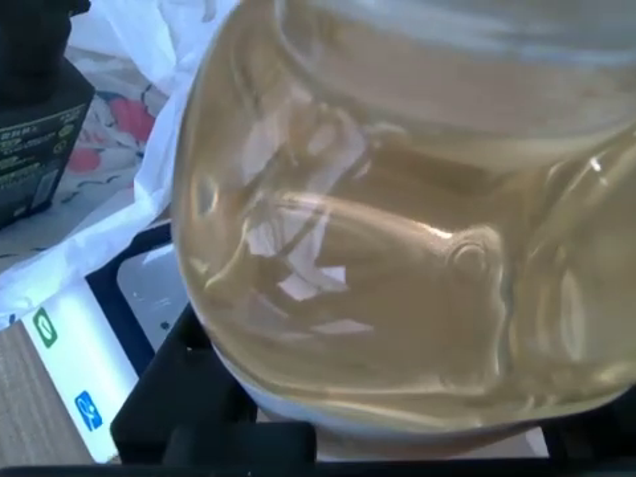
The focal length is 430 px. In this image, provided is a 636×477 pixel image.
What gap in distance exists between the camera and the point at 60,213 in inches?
10.11

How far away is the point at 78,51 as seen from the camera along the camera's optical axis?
0.328 meters

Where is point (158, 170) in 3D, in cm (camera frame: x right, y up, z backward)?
(-6.8, 2.9, -18.9)

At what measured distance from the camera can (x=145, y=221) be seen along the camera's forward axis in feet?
0.619

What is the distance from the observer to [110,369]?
0.193 m

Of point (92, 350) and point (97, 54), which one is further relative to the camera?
point (97, 54)

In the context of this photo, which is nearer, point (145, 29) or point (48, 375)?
point (48, 375)

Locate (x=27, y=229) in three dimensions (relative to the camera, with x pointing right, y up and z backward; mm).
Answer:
(-157, 5, -242)

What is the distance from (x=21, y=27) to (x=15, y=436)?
0.585 feet

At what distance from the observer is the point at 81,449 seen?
21.9 centimetres

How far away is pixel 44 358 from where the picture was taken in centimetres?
22.0

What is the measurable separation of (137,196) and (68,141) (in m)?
0.070

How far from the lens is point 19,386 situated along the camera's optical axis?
21.8 centimetres

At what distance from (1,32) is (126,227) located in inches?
3.23

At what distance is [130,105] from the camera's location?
0.347m

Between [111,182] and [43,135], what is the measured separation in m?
0.092

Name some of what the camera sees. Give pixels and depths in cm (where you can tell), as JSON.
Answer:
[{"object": "white scanner", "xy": [121, 330], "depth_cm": 19.9}, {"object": "bottle", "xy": [453, 227]}]
